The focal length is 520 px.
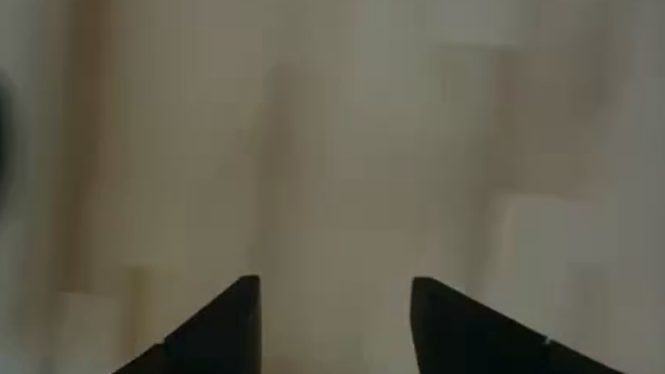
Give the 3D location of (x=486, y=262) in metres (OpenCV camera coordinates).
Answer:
(0.088, 0.044, 0.301)

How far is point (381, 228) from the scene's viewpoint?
0.307 metres

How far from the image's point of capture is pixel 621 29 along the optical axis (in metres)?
0.288

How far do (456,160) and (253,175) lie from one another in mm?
120

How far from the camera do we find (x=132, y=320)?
330 mm

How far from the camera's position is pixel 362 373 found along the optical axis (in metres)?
0.313

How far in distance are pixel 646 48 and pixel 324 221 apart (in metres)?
0.195

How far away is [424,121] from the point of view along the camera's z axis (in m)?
0.302

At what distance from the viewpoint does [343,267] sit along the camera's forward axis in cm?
31.1

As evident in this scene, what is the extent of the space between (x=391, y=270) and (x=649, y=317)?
143 mm

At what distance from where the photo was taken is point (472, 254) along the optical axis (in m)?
0.302

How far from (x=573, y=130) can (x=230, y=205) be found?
20.1cm

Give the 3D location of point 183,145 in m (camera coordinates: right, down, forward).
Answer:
(-0.094, -0.026, 0.319)

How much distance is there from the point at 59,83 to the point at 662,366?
1.315ft

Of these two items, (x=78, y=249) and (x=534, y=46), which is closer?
(x=534, y=46)

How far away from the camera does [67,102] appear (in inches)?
12.86

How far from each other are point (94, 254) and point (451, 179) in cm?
23.4

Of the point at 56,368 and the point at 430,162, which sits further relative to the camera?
the point at 56,368

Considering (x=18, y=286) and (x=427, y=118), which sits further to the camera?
(x=18, y=286)

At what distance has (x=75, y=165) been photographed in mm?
329

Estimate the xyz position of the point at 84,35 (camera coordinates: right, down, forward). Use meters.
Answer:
(-0.159, -0.098, 0.323)
